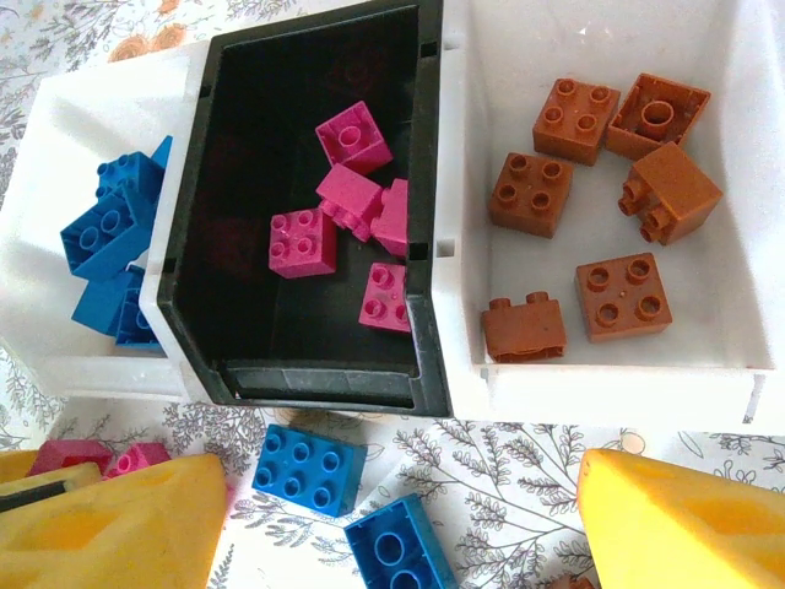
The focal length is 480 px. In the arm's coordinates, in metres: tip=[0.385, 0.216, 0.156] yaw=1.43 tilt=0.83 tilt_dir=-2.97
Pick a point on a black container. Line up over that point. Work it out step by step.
Black container: at (308, 384)
Where the gripper would land: (497, 467)
Gap right in the image: about -0.076 m
Gap up in the image: about 0.037 m
Image right, in the arm's axes = (cos(yaw), sin(yaw)) = (cos(1.43), sin(1.43)) = (0.140, 0.990)
Image up, in the arm's axes = (-sin(yaw), cos(yaw)) = (-0.990, 0.140)
Move = gap right * image right + gap up * image up = -0.076 * (0.140, 0.990) + 0.037 * (-0.990, 0.140) = (-0.047, -0.070) m
New position = tip + move = (0.385, 0.216) + (-0.047, -0.070) = (0.338, 0.146) m
Length of the move = sqrt((-0.047)^2 + (-0.070)^2) = 0.084 m
Already lined up (within 0.02 m)? 0.084 >= 0.02, so no
